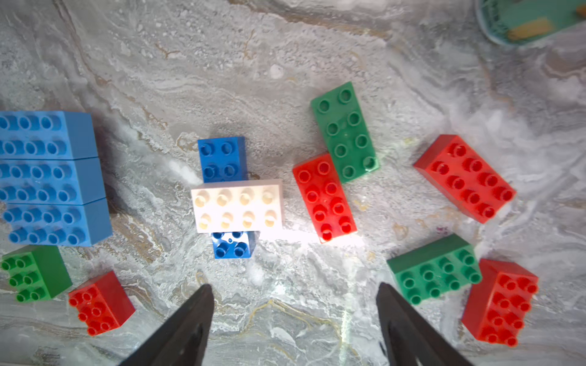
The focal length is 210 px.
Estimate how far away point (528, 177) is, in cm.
17.0
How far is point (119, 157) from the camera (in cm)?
18.6
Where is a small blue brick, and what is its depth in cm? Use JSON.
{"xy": [74, 223], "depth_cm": 15.3}
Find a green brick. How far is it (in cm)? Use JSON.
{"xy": [436, 268], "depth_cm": 17.1}
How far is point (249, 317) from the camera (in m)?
0.212
